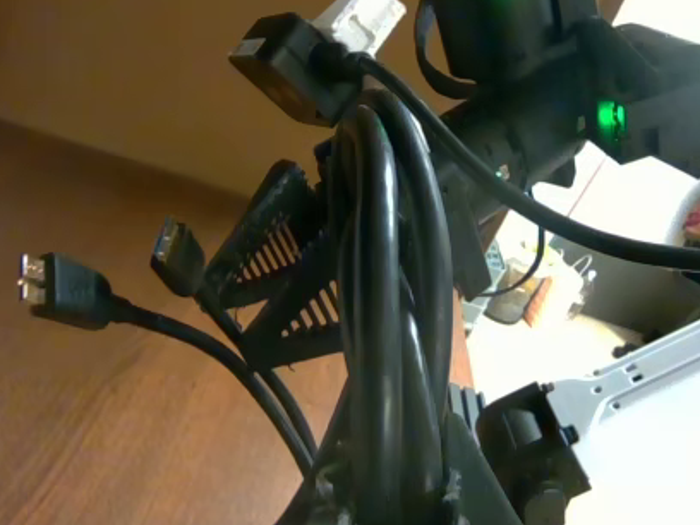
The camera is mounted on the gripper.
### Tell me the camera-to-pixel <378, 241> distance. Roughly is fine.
83 mm.

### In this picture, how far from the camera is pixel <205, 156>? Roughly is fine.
937 mm.

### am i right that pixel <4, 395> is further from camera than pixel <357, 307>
Yes.

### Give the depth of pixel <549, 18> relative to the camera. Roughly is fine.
242 mm.

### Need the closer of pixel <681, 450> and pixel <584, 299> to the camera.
Pixel <681, 450>.

